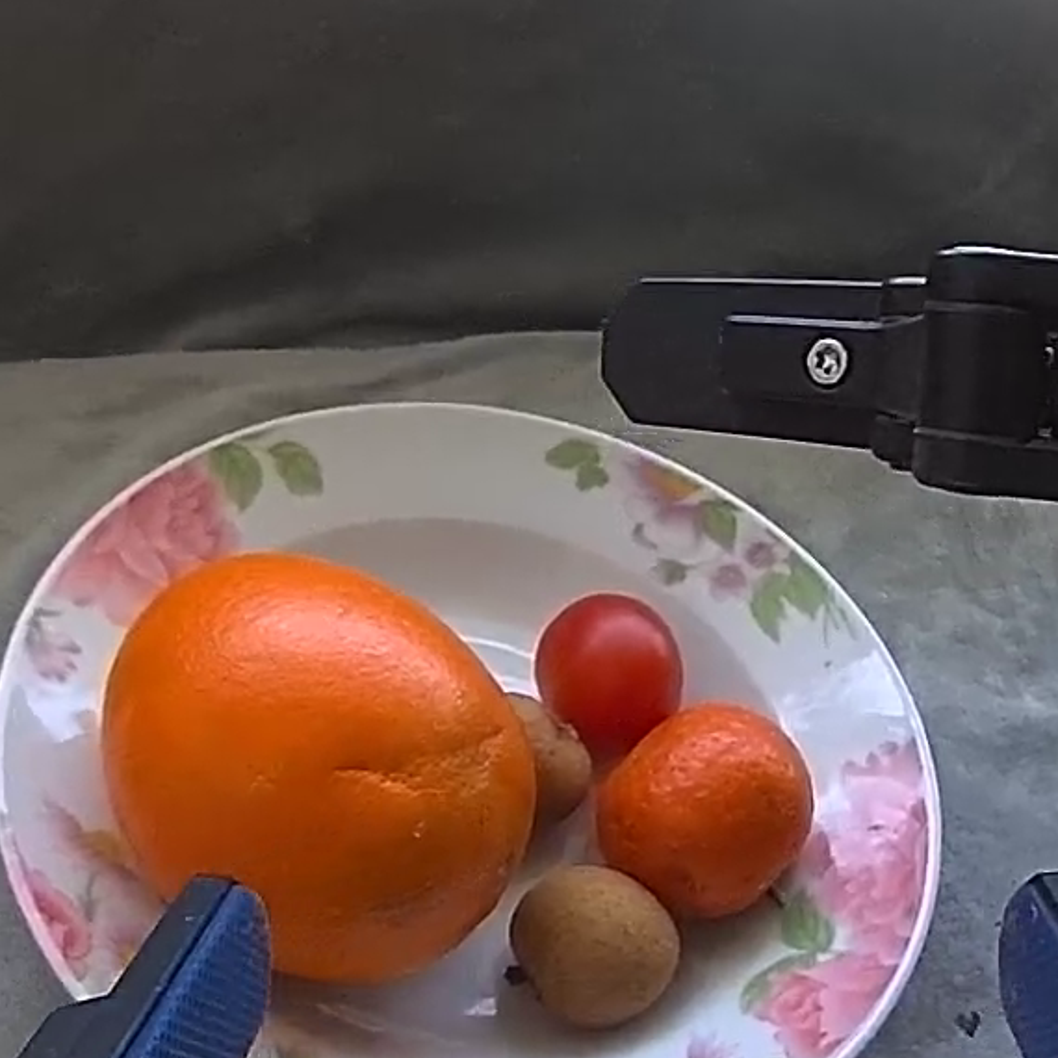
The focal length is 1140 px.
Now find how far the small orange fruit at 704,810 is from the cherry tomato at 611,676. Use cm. 4.0 centimeters.
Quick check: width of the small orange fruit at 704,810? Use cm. 3.7 centimeters.
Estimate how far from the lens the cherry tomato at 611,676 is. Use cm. 22.2 centimeters.
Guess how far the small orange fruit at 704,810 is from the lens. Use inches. 7.6 inches.
